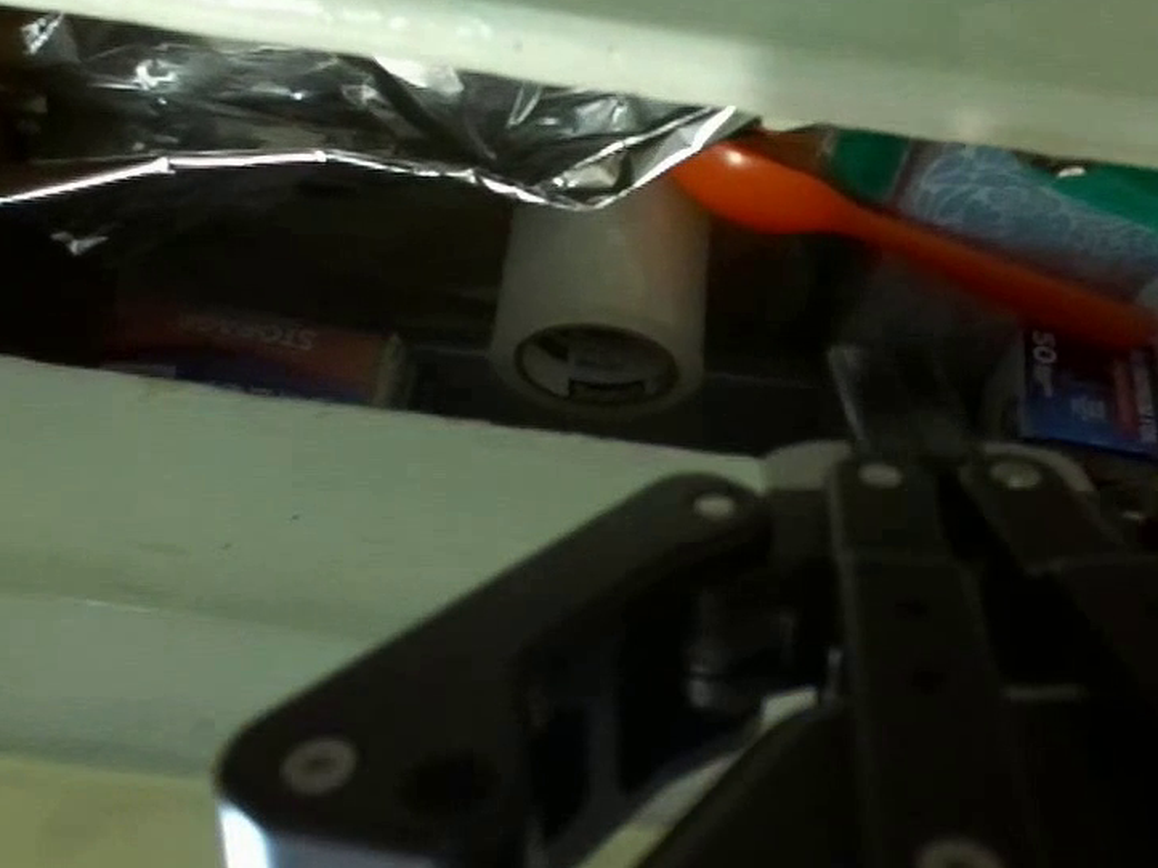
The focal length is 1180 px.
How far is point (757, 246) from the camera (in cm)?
32.1
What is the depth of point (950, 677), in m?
0.09
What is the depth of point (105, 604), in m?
0.22
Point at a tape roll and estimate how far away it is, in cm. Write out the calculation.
Position in the image: (605, 268)
Opposite edges: (500, 293), (702, 303)
Apparent size = sqrt((702 - 500)**2 + (303 - 293)**2) = 202 px
Physical size ~ 5.2 cm
Distance = focal length * physical size / apparent size = 1180 * 5.2 / 202 = 30.4 cm
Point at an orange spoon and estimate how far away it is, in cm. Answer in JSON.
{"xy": [775, 199], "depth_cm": 29.6}
